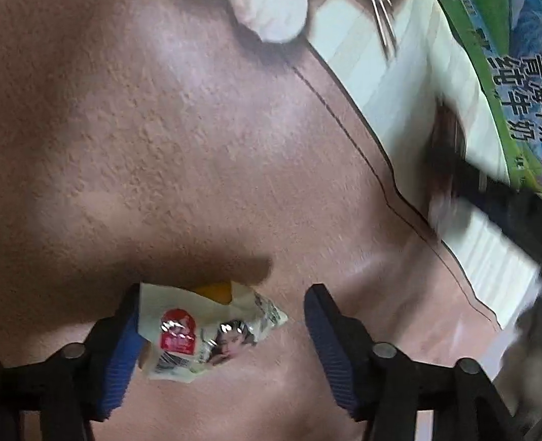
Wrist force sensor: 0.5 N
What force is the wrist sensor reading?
The wrist force sensor reads 0.5 N.
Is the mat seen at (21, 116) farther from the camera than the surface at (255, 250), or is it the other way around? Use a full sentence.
Between the surface at (255, 250) and the mat seen at (21, 116), the one that lies farther from the camera is the surface at (255, 250).
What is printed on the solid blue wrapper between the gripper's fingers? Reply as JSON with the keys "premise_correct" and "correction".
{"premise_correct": false, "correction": "The wrapper between the fingers is not solid blue; it is mostly whitish with red or pink patches."}
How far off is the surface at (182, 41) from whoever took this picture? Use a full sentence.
The surface at (182, 41) lies at roughly 3.4 inches from the camera.
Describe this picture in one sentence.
A dark two-fingered gripper is positioned around a small, crinkled packet with red markings on a brownish-pink surface, with a few other items near the top and a blurry dark shape on the right.
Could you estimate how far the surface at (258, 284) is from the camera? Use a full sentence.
Looking through the camera, the surface at (258, 284) is about 5.8 inches away.
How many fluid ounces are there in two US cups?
16 fluid ounces
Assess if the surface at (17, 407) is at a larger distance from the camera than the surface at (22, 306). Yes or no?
no
